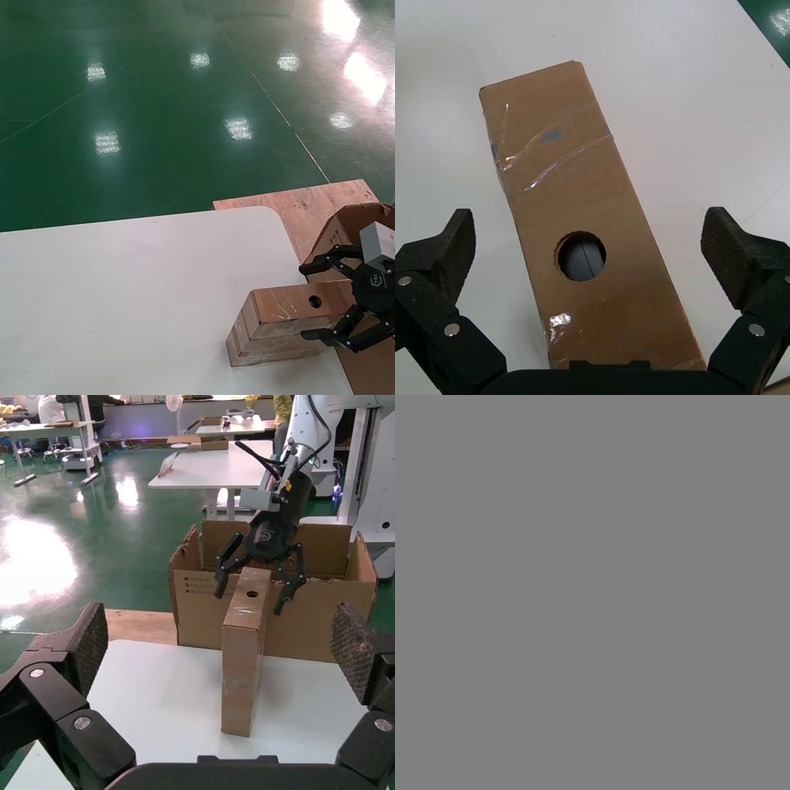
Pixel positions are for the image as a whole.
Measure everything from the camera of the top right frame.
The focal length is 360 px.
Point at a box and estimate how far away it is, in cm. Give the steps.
Location: (586, 239)
Edge pixels: (521, 248), (643, 212)
Size in the image = √((643 − 521)² + (248 − 212)²) = 127 px
Actual size ≈ 5.2 cm
Depth = focal length × actual size / size in the image = 360 × 5.2 / 127 = 14.7 cm
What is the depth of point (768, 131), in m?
0.436
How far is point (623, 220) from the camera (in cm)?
14.8
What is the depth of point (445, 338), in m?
0.078
